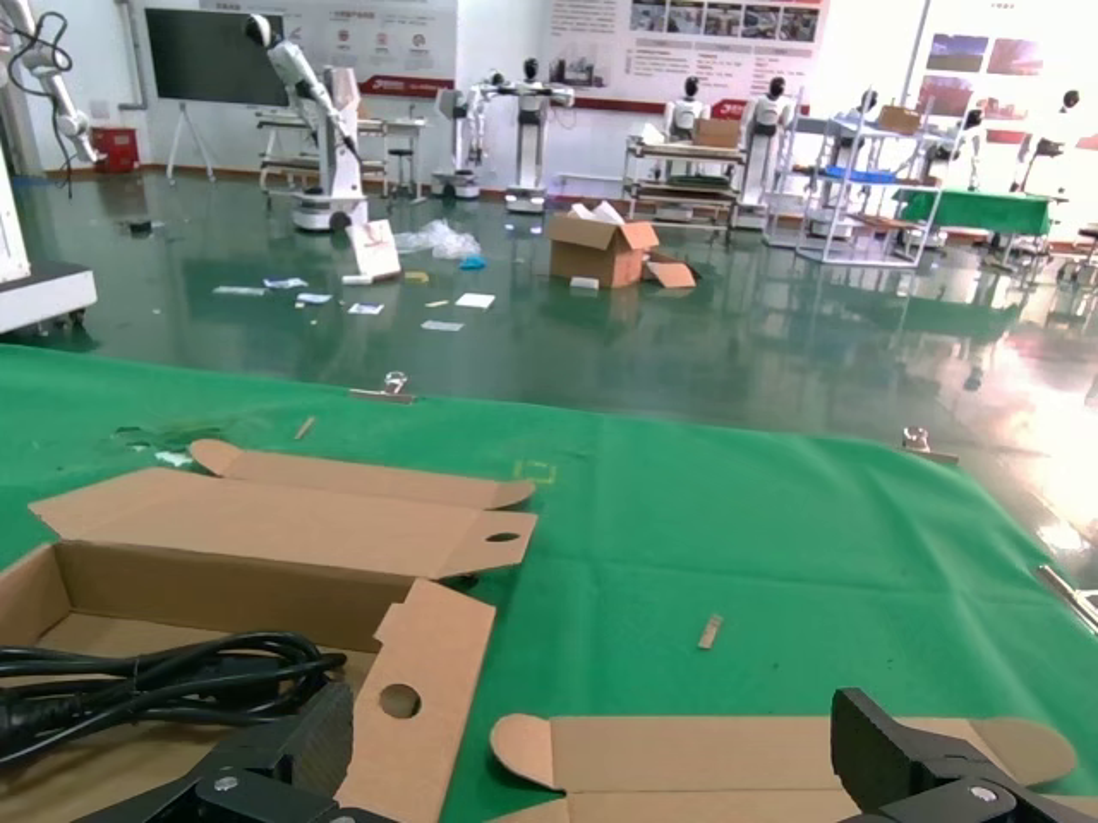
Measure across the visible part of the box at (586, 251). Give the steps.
Actual size ≈ 57.5 cm
Edges: (553, 248), (641, 257)
Size in the image = √((641 − 553)² + (257 − 248)²) = 88 px
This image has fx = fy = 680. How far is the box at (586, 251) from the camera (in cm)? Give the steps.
Depth = focal length × actual size / size in the image = 680 × 57.5 / 88 = 444.3 cm
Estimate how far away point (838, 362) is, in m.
3.323
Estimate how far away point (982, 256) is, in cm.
558.2
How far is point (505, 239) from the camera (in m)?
5.225
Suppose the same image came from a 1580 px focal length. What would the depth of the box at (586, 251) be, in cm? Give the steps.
Depth = focal length × actual size / size in the image = 1580 × 57.5 / 88 = 1032.4 cm
